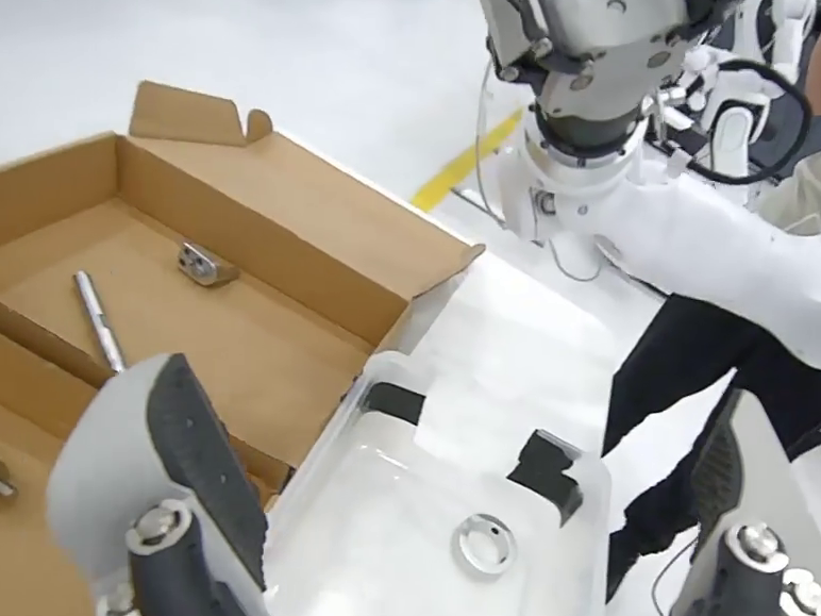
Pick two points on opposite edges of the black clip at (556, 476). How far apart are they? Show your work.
Actual span ≈ 6.2 cm
Edge pixels: (522, 448), (583, 498)
Span in pixels = sqrt((583 - 522)^2 + (498 - 448)^2) = 79 px
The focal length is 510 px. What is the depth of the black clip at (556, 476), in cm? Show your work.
Depth = focal length * actual span / span in pixels = 510 * 6.2 / 79 = 40.0 cm
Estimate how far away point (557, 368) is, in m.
0.621
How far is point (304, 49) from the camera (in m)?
2.526
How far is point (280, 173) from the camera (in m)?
0.598
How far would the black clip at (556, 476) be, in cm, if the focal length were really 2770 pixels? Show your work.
Depth = focal length * actual span / span in pixels = 2770 * 6.2 / 79 = 217.4 cm
